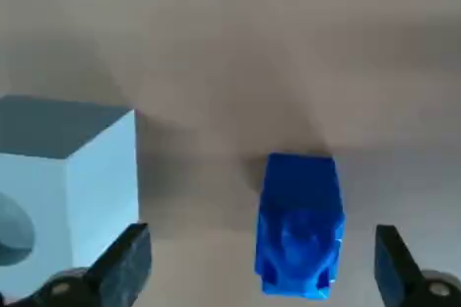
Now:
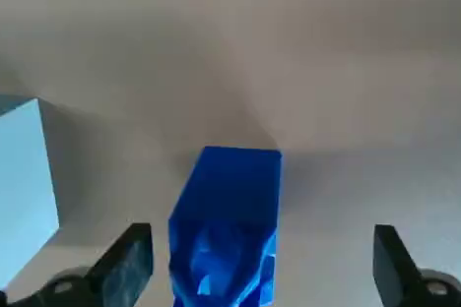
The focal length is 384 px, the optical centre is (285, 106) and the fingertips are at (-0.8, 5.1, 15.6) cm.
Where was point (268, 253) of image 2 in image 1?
[337, 237]
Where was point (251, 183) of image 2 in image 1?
[318, 180]
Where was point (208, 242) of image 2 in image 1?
[291, 225]
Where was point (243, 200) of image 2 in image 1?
[316, 192]
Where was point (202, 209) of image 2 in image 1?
[285, 199]
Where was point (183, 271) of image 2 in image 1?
[275, 247]
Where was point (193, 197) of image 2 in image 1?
[274, 191]
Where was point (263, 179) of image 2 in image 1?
[324, 179]
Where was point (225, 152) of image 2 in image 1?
[288, 158]
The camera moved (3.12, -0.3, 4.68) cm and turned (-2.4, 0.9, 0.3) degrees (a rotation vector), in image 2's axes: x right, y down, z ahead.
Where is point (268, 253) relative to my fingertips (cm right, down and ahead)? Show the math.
Match in image 1: (337, 237)
Lens distortion: small
With the camera's turn undone = (337, 237) rotated by (2.4, -0.9, -0.3) degrees = (331, 219)
Parallax in x = 331 - 268 = 63 px
Pixels from centre = 331 - 285 = 46 px
Depth = (focal length * move right - pixels from centre * move ahead) / parallax = (384 * 3.12 - 46 * 4.68) / 63 = (1198.08 - 215.28) / 63 = 982.8 / 63 = 15.6 cm
Right of the camera = (x - centre x) * depth / focal length = (268 - 285) * 15.6 / 384 = -0.7 cm
Down from the camera = (y - centre y) * depth / focal length = (253 - 106) * 15.6 / 384 = 6.0 cm
From the fingertips = (right, down, depth) - fingertips = (-0.7, 6.0, 15.6) - (-0.8, 5.1, 15.6) = (0.1, 0.9, 0.0) cm
Between the fingers? yes
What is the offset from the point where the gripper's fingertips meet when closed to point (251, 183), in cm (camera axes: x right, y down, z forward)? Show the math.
Match in image 1: (318, 180)
Lens distortion: small
With the camera's turn undone = (318, 180) rotated by (2.4, -0.9, -0.3) degrees = (312, 163)
Parallax in x = 312 - 251 = 61 px
Pixels from centre = 312 - 285 = 27 px
Depth = (focal length * move right - pixels from centre * move ahead) / parallax = (384 * 3.12 - 27 * 4.68) / 61 = (1198.08 - 126.36) / 61 = 1071.72 / 61 = 17.6 cm
Right of the camera = (x - centre x) * depth / focal length = (251 - 285) * 17.6 / 384 = -1.6 cm
Down from the camera = (y - centre y) * depth / focal length = (183 - 106) * 17.6 / 384 = 3.5 cm
From the fingertips = (right, down, depth) - fingertips = (-1.6, 3.5, 17.6) - (-0.8, 5.1, 15.6) = (-0.8, -1.6, 2.0) cm
Between the fingers? no
